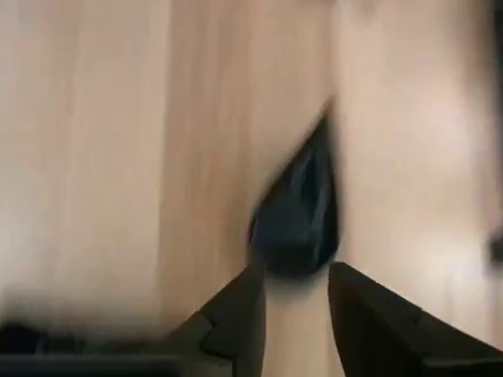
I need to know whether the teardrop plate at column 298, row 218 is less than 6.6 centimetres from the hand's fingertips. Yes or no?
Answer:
No
